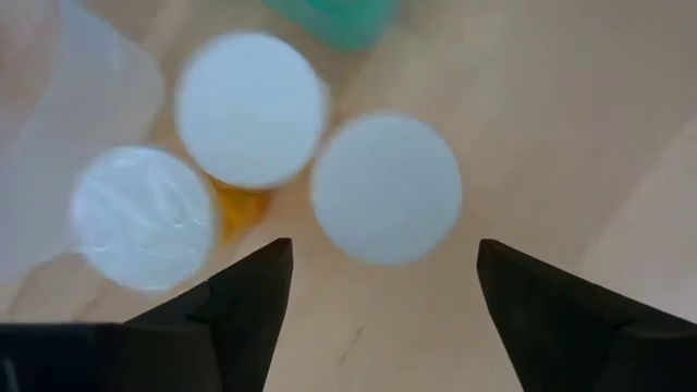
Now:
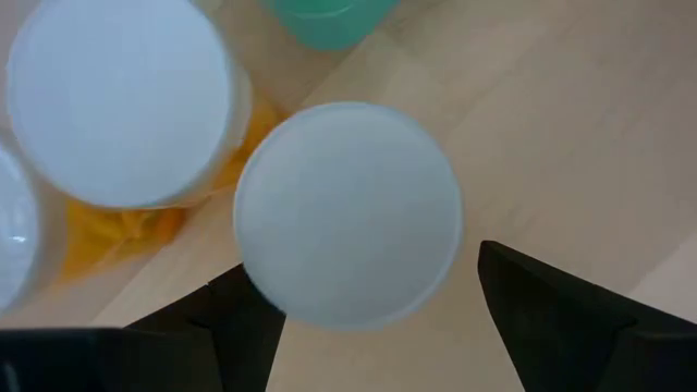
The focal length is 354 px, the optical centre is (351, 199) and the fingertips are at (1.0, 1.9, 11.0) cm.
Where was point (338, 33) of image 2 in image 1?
[358, 33]
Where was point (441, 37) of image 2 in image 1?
[441, 23]
